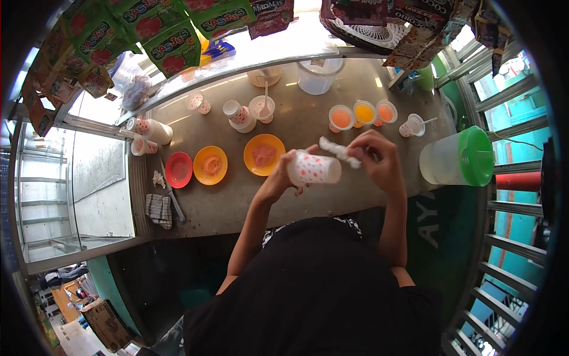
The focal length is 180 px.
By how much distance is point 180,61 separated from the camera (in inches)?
7.40

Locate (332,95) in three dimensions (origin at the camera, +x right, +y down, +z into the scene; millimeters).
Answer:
(180, -284, 524)

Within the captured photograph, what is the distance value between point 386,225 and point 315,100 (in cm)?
42.2

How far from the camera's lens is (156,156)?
589 millimetres

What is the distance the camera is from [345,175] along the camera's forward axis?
0.51 metres

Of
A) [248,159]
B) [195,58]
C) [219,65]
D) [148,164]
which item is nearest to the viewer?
[195,58]

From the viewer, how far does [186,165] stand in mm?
565

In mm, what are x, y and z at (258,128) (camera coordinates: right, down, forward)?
(-59, -170, 549)

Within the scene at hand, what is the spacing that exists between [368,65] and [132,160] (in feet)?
3.08

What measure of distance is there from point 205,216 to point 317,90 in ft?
1.76

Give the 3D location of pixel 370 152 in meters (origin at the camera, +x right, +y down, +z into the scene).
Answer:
(0.176, -0.058, 0.309)

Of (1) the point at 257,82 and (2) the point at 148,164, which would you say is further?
(2) the point at 148,164

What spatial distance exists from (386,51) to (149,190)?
33.88 inches

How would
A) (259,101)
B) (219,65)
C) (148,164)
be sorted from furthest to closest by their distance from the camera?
(148,164), (259,101), (219,65)

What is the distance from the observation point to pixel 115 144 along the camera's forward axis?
1.679ft

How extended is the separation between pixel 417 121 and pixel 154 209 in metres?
0.94

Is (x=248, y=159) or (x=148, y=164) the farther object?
(x=148, y=164)

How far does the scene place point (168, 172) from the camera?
56.5cm

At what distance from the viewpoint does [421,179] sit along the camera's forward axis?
1.609 feet

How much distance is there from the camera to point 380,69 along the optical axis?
1.634ft

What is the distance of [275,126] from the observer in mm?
541

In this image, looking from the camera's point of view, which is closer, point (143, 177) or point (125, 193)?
point (125, 193)

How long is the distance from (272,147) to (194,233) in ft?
1.27
